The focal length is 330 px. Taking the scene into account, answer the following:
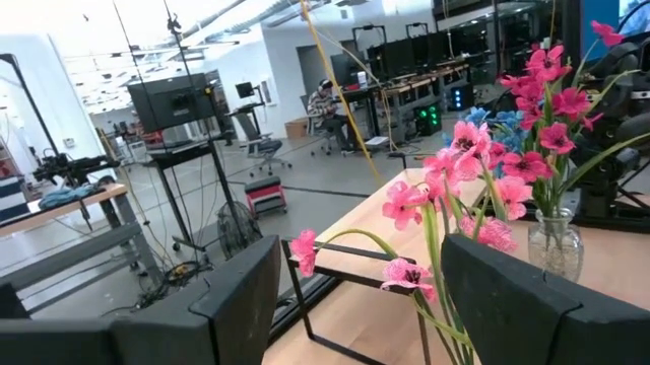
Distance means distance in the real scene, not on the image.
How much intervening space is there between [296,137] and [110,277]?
3.627 meters

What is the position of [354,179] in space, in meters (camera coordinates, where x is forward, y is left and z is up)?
(3.647, -0.303, 0.062)

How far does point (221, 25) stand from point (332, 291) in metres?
5.629

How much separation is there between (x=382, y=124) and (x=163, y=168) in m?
2.899

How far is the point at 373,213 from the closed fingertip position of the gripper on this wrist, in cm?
45.9

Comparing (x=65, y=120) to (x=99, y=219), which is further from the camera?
(x=65, y=120)

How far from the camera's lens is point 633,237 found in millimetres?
577

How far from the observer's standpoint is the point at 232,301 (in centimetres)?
6.7

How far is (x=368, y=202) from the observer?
613 mm

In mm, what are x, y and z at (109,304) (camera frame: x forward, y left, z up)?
(2329, 1565, -855)

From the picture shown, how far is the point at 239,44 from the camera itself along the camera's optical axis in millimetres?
5425

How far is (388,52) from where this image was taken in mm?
4525

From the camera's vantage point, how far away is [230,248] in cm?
211.7

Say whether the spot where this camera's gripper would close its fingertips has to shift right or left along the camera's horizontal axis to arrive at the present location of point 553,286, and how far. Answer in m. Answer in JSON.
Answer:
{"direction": "right", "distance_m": 0.036}

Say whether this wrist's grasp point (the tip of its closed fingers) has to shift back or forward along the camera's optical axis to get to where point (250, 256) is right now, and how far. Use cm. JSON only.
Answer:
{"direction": "back", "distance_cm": 2.2}

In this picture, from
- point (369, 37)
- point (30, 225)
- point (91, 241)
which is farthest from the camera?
point (369, 37)

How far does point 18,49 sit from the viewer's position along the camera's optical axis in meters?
3.595

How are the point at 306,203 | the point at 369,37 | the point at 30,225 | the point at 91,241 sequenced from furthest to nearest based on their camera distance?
the point at 369,37, the point at 306,203, the point at 91,241, the point at 30,225

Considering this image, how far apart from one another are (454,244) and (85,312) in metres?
2.943

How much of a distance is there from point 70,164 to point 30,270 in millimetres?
751

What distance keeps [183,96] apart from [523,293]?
8.946 feet

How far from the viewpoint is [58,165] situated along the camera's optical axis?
2.292 meters

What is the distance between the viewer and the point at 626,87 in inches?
17.97

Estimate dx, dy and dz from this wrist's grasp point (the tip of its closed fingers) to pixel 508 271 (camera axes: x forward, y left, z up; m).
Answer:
(-0.035, -0.031, 0.000)

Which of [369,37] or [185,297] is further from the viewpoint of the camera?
[369,37]

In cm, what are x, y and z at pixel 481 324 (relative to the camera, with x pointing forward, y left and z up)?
(8.3, -3.9, -3.6)
